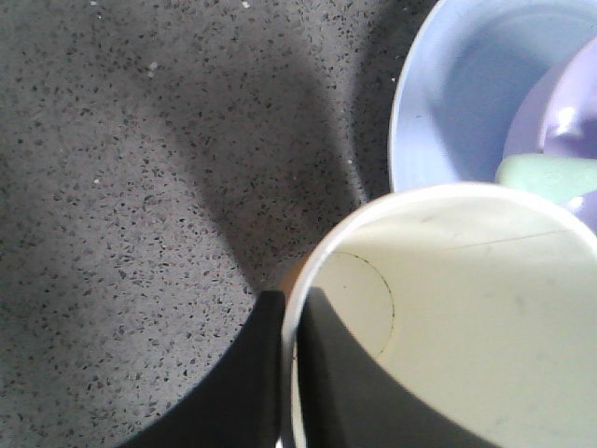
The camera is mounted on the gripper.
Q1. How much distance separates the camera from point 200,323? Round it. Don't use digits.
A1. Eight inches

Q2. closer one? point 82,358 / point 475,424
A2. Point 475,424

Q3. distance from point 148,155 to point 82,358? Round it. Don't use digits.
A3. Four inches

Q4. Estimate the distance between the camera and point 148,155. Round it. Don't use digits.
A4. Eight inches

Q5. Point 17,59 and point 158,342: distance? Round it. Don't use digits.
A5. Five inches

Q6. What distance is point 90,301 from the camera at? Round it. Don't use digits.
A6. Eight inches

